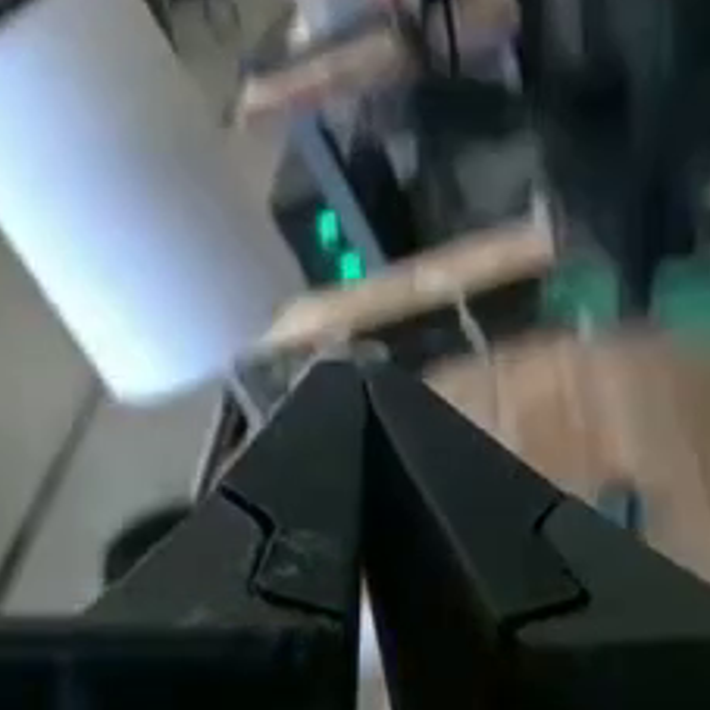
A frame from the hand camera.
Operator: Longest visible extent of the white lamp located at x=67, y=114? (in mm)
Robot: around 254 millimeters
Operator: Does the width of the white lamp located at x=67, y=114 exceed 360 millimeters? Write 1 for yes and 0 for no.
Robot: 0
